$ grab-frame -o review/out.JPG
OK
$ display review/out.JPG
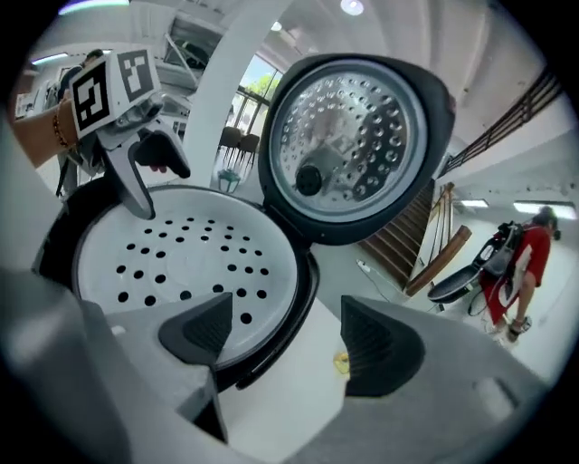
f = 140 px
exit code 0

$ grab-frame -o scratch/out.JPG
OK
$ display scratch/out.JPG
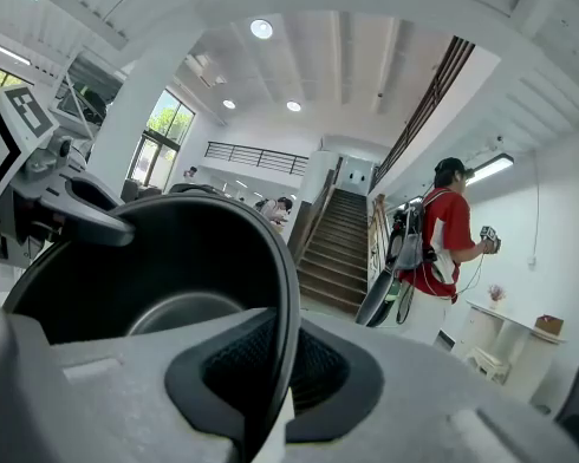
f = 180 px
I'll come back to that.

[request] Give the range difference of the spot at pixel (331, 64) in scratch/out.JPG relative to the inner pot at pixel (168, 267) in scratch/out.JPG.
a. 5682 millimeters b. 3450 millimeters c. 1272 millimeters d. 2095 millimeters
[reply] b. 3450 millimeters
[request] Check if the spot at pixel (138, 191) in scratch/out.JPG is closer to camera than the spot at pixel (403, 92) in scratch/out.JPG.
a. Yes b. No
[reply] a. Yes
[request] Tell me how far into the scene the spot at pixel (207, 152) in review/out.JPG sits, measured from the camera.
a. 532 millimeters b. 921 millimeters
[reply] b. 921 millimeters
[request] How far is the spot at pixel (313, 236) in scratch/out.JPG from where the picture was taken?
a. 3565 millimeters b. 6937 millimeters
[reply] a. 3565 millimeters
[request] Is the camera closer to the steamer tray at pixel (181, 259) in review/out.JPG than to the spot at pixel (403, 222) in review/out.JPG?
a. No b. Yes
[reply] b. Yes
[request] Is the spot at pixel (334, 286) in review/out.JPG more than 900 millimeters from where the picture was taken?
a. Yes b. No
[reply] a. Yes
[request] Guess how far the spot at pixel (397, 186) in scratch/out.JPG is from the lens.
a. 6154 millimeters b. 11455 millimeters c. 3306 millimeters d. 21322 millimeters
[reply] c. 3306 millimeters
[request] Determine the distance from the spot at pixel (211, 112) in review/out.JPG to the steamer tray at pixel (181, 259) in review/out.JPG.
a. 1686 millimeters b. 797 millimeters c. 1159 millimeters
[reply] c. 1159 millimeters
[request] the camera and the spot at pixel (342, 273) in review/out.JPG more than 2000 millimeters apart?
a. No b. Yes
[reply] a. No
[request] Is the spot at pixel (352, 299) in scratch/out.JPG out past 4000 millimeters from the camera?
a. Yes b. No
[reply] b. No
